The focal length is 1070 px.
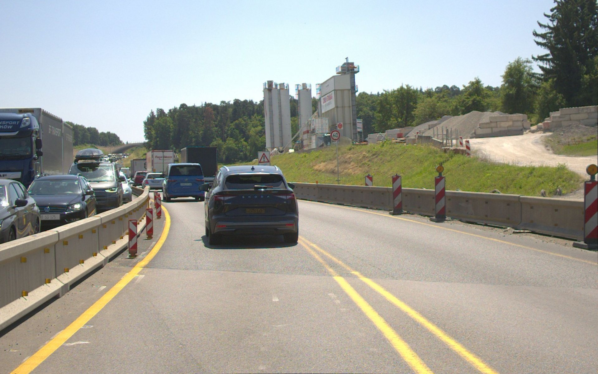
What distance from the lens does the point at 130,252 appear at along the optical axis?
20.5 m

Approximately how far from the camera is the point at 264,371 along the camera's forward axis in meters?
8.13

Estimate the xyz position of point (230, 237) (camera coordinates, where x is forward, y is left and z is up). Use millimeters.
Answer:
(20720, 1283, -1051)

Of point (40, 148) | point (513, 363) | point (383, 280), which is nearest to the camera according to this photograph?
point (513, 363)

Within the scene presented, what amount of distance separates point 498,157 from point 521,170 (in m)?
10.2

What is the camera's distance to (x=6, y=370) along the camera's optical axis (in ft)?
27.7

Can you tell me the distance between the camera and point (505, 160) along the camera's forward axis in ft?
215

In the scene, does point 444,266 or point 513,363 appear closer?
point 513,363

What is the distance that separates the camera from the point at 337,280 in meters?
14.7

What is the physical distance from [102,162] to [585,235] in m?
20.5

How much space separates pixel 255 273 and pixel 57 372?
765 centimetres

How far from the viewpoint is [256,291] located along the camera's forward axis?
13452mm

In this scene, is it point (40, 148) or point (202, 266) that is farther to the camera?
point (40, 148)

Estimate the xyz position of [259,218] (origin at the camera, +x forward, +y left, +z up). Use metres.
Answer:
(20.05, 0.70, -0.67)

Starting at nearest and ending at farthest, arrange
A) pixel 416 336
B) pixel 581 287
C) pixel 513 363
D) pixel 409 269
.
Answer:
pixel 513 363
pixel 416 336
pixel 581 287
pixel 409 269

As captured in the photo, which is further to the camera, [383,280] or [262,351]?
[383,280]

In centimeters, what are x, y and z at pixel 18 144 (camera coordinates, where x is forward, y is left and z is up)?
(4211, 1097, 153)

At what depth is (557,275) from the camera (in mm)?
14704

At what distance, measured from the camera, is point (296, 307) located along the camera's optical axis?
11.8 m

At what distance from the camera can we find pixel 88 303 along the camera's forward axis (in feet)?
41.5

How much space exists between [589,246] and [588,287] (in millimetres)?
5788

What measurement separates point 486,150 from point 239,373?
68.7 m

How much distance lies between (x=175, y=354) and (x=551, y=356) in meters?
3.11
